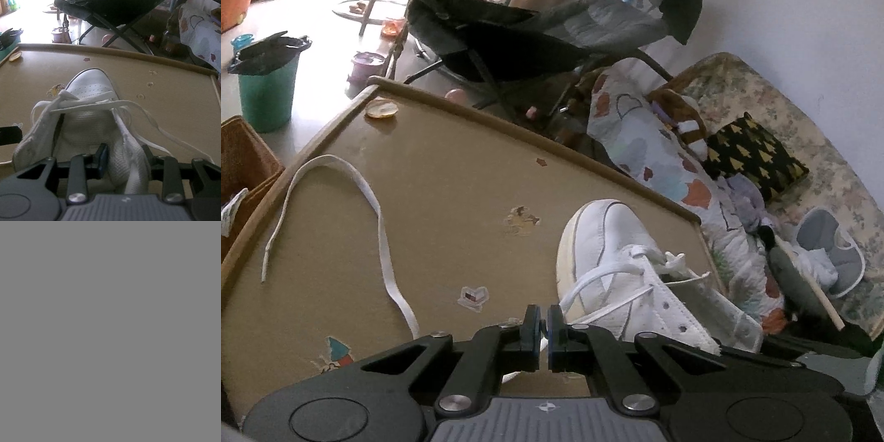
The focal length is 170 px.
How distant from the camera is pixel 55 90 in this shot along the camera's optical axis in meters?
0.267

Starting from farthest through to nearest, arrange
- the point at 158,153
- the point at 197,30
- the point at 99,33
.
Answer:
the point at 99,33, the point at 197,30, the point at 158,153

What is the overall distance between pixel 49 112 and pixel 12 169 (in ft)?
0.379

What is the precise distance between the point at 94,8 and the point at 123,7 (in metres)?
0.151

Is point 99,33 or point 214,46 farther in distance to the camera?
point 99,33

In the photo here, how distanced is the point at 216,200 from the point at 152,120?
18.6 centimetres

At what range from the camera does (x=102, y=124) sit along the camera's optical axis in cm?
13.5

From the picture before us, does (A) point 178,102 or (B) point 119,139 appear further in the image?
(A) point 178,102

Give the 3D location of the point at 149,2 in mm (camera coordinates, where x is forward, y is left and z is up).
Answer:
(719, -191, 565)

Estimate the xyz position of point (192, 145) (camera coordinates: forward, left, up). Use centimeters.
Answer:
(20.5, -11.2, -4.8)

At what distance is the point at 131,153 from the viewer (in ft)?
0.347

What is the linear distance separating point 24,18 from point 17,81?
2.282 meters

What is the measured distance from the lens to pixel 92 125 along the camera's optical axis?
0.444 ft

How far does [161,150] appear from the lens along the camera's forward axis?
0.633 ft

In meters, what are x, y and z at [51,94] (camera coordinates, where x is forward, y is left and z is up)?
(0.261, 0.098, 0.026)

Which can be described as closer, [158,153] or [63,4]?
[158,153]

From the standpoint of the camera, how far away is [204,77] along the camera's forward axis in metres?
0.308

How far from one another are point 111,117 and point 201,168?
81mm

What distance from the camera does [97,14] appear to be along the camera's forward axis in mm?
732

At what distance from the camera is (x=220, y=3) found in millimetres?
983

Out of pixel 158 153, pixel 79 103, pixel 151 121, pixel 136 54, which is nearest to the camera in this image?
pixel 79 103

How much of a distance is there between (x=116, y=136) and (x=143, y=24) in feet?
4.883

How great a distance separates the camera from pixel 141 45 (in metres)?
1.285
